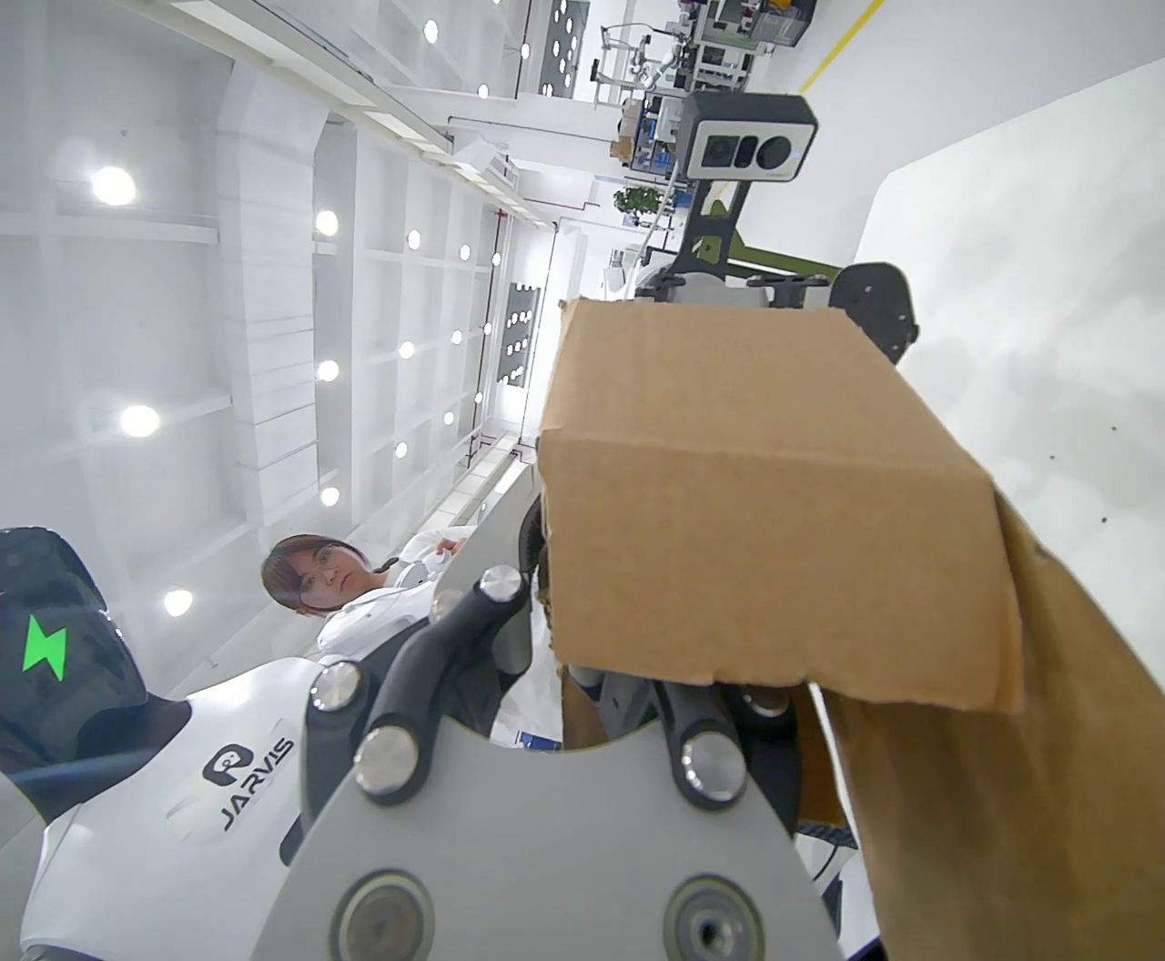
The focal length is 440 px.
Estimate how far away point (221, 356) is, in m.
3.82
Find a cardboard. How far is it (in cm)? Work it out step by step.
Pixel: (826, 535)
Edge pixels: (544, 488), (996, 514)
Span in the image = √((996 - 544)² + (514 - 488)²) = 453 px
Physical span ≈ 6.9 cm
Distance = focal length · physical span / span in the image = 440 · 6.9 / 453 = 6.7 cm
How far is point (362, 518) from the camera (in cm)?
561.3
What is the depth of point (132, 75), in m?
2.65
